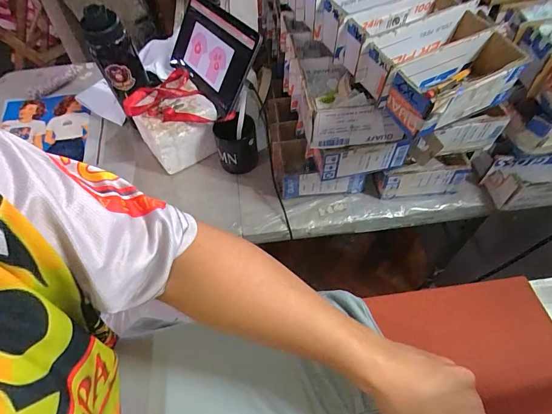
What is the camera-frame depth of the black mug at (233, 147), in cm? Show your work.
Edge pixels: (238, 112), (238, 174)
True size across the line of sight ≈ 12.5 cm
Size in pixels = 174 - 112 = 62 px
Focal length ≈ 360 px
Depth = focal length · true size / size in pixels = 360 · 12.5 / 62 = 72.6 cm
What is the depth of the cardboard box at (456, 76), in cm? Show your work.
Edge pixels: (387, 109), (525, 52)
True size across the line of sight ≈ 19.1 cm
Size in pixels = √((525 - 387)² + (109 - 52)²) = 149 px
Depth = focal length · true size / size in pixels = 360 · 19.1 / 149 = 46.1 cm
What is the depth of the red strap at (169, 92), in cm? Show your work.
Edge pixels: (123, 102), (215, 120)
True size across the line of sight ≈ 18.7 cm
Size in pixels = √((215 - 123)² + (120 - 102)²) = 94 px
Depth = focal length · true size / size in pixels = 360 · 18.7 / 94 = 71.6 cm
